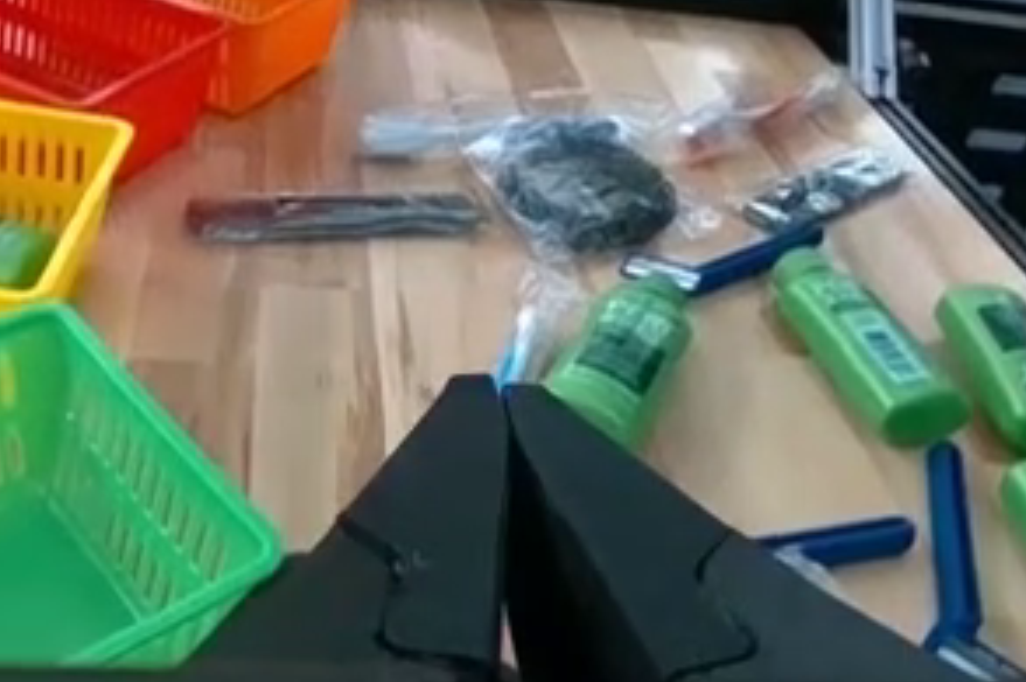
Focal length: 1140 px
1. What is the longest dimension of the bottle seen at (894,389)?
3.7 in
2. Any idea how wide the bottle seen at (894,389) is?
1.4 in
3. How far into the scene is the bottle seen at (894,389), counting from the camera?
16.2 in
